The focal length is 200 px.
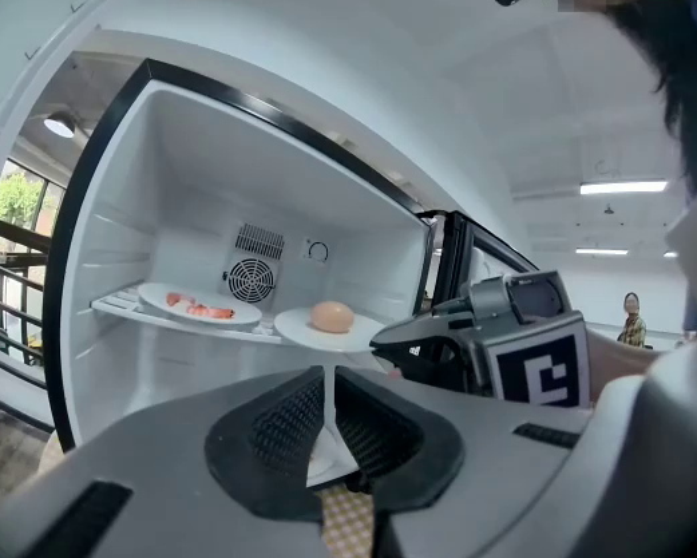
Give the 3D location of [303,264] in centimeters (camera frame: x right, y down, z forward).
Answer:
(-9.3, -3.0, 40.7)

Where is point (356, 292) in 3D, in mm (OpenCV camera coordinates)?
(15, 26, 385)

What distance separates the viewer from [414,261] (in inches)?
11.95

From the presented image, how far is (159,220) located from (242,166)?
0.17m

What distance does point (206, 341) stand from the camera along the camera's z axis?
307 mm

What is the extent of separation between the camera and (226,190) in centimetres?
26.9

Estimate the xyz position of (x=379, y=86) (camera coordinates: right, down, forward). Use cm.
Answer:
(29.0, -156.3, 124.6)

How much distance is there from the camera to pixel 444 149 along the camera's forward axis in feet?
5.80

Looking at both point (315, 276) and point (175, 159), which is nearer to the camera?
point (175, 159)

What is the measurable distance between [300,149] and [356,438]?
22.6 centimetres

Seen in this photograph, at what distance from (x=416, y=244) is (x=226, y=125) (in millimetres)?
287

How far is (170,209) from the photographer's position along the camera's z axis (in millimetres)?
237

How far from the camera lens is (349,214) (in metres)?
0.30

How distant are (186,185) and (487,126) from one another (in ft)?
12.39

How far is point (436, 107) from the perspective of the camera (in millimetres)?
1682

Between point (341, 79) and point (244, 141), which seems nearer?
point (244, 141)

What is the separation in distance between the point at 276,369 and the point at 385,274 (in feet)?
0.96

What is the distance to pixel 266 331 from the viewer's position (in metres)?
0.23

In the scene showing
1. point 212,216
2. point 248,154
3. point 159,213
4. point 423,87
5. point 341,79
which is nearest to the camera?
point 248,154

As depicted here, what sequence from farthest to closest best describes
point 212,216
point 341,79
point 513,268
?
point 341,79 > point 513,268 > point 212,216

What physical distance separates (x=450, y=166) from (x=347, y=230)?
2.08 m

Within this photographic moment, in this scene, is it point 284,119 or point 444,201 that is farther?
point 444,201

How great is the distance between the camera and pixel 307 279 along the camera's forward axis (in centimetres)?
41.6
